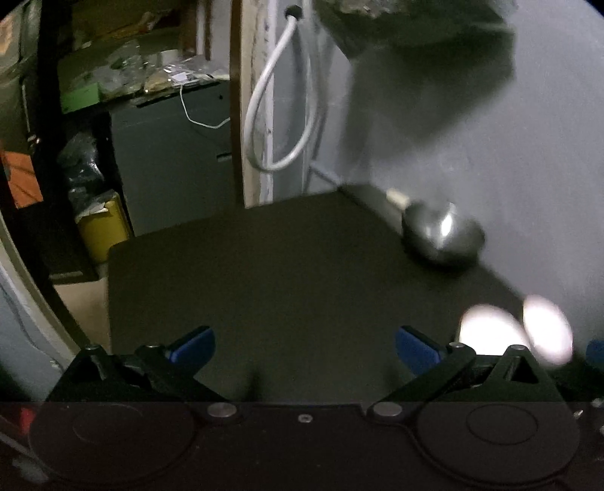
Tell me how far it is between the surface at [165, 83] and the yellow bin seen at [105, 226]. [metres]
0.837 metres

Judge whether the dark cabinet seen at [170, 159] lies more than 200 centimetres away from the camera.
nope

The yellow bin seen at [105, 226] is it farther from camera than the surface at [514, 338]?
yep

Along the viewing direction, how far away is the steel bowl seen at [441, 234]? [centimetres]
38.6 centimetres

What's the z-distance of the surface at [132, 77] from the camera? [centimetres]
118.2 centimetres

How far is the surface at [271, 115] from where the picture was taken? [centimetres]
62.5 centimetres

